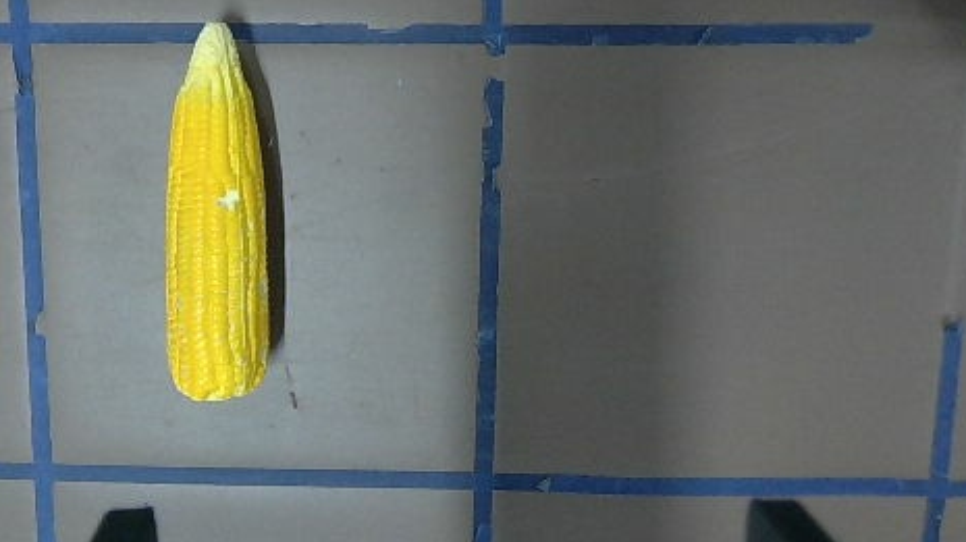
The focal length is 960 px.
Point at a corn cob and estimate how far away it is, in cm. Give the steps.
Location: (219, 329)
Endpoints: (218, 23), (218, 399)
Size in the image = 399 - 23 = 376 px
Real size ≈ 18.6 cm
Depth = focal length · real size / size in the image = 960 · 18.6 / 376 = 47.5 cm
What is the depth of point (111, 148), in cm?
49.7
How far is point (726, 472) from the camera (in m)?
0.513
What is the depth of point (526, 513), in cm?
52.2
